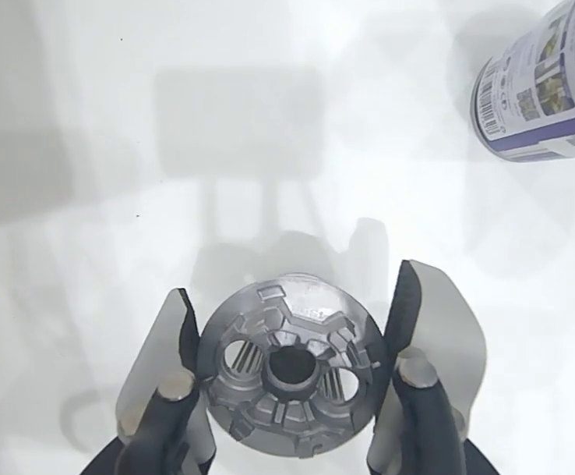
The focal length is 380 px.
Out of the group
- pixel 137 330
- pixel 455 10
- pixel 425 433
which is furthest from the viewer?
pixel 137 330

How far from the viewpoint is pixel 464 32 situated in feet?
0.461

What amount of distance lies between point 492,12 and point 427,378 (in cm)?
13.6

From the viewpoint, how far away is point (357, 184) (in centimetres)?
15.4

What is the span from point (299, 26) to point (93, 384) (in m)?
0.188

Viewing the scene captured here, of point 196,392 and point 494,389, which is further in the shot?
point 494,389

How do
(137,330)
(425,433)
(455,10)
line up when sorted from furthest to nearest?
(137,330)
(455,10)
(425,433)

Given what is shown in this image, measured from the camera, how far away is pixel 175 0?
152 mm

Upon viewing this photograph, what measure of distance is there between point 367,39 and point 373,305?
106mm

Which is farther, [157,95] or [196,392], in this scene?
[157,95]

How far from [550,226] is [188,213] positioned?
15.0 cm

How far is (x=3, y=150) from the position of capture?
0.562 ft

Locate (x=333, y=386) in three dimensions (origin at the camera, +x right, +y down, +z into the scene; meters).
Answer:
(0.012, 0.043, 0.104)

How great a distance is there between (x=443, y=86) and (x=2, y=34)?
181mm

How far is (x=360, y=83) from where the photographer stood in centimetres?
14.8

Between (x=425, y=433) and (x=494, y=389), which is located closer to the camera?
(x=425, y=433)

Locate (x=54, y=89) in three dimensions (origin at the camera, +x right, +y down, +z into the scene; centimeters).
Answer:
(-9.8, -6.1, 16.4)

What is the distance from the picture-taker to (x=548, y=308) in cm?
15.1

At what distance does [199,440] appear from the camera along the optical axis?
8.6cm

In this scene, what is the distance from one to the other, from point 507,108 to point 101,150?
15.6 centimetres

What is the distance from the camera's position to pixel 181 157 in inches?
6.36

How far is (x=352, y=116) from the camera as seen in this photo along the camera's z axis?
0.150 m

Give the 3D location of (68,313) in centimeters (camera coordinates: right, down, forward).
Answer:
(-10.6, 3.7, 18.1)
